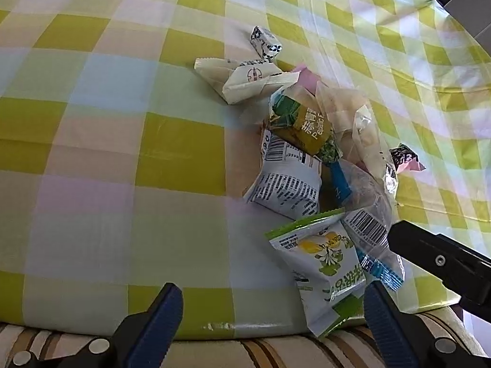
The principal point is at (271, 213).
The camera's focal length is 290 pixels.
Input: Can you work out the 3D position of the green pea packet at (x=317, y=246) relative to the camera? Please use x right, y down, z forward and give the numbers in millimeters.
Output: [25, 20, 169]
